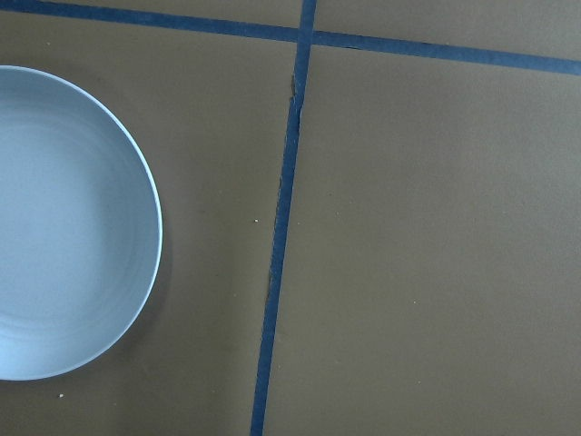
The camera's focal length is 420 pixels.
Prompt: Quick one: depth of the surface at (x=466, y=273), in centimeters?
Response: 32.3 centimetres.

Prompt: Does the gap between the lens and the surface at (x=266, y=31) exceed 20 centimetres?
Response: Yes.

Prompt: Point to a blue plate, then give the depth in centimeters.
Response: (x=64, y=227), 32.2 centimetres

